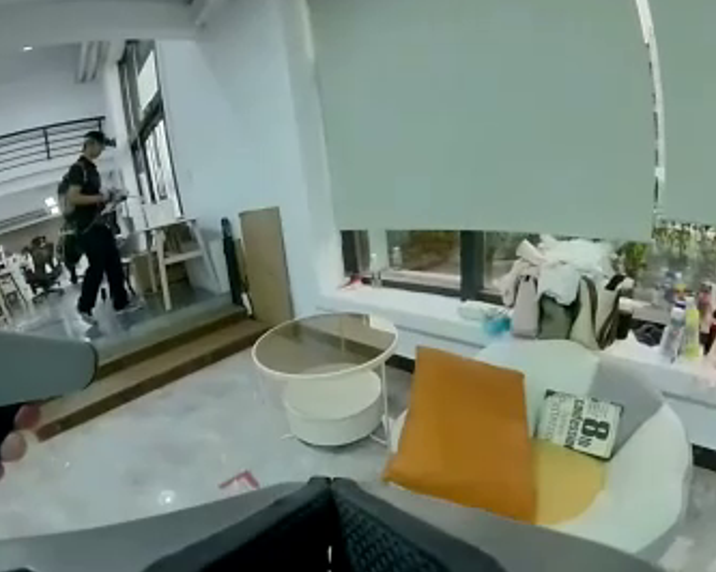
Query: For this image, determine the depth of the orange pillow near (474, 431).
Result: 0.86 m
Query: depth of the spot at pixel (95, 330) relative to the spot at pixel (237, 418), how much more
Result: 0.88 m
Query: Straight-line distance, the orange pillow near (474, 431) to the spot at pixel (205, 190)?
Result: 3.08 m
